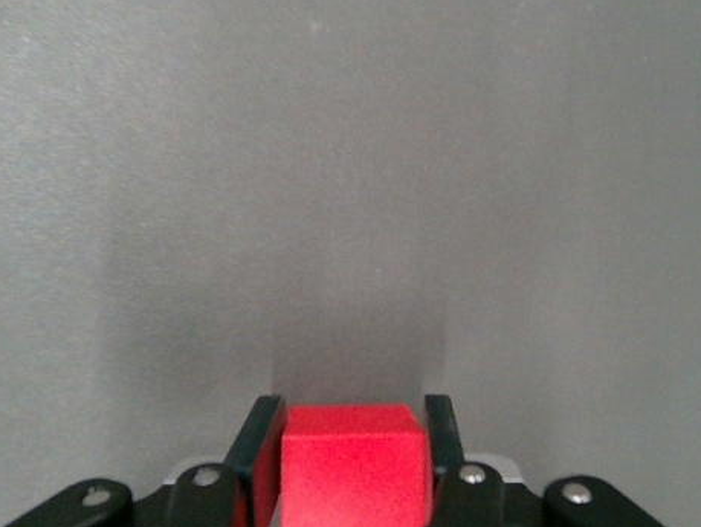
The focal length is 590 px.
**distance from camera to the cube at pixel (352, 488), in centimeters? Leave out the unit.**
14.0

**What distance is pixel (497, 246) from the camera at, in centimeters? Leave out the unit.**
19.3

**please estimate depth for pixel (34, 232)
In centimeters, please. Leave out the unit.**
16.0

**Pixel (549, 491) — depth, in centimeters? Leave out the unit.**
11.0

**Along the viewing direction, how far away is pixel (176, 35), in centimeters? Leave out the unit.**
17.0

**what depth is pixel (237, 83) at
In centimeters, please. Leave out the unit.**
17.4

**Depth to pixel (422, 202), please. In centimeters, please. Leave out the unit.**
18.7

**Estimate the distance that separates pixel (290, 208) and pixel (34, 232). In centimeters, please. Leave out the unit.**
6.9

